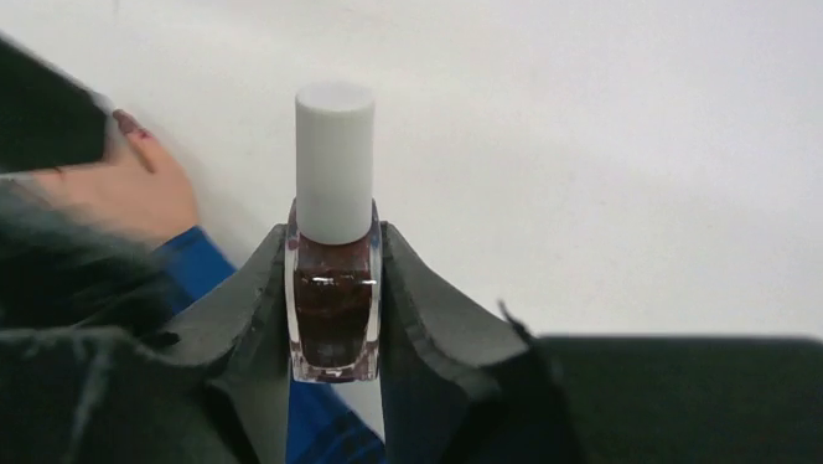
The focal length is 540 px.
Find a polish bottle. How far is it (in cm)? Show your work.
Location: (335, 227)
Edges: (333, 82), (333, 382)
Size in the image = 382 − 82 = 300 px
True size ≈ 6.5 cm
Distance = focal length × true size ÷ size in the image = 540 × 6.5 ÷ 300 = 11.7 cm
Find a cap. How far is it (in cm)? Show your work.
Location: (335, 103)
Edges: (334, 82), (334, 245)
Size in the image = 245 − 82 = 163 px
True size ≈ 3.3 cm
Distance = focal length × true size ÷ size in the image = 540 × 3.3 ÷ 163 = 10.9 cm
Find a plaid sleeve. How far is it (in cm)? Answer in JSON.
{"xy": [331, 438], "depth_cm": 25.8}
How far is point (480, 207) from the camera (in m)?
0.345
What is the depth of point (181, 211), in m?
0.323
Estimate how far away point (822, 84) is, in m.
0.371
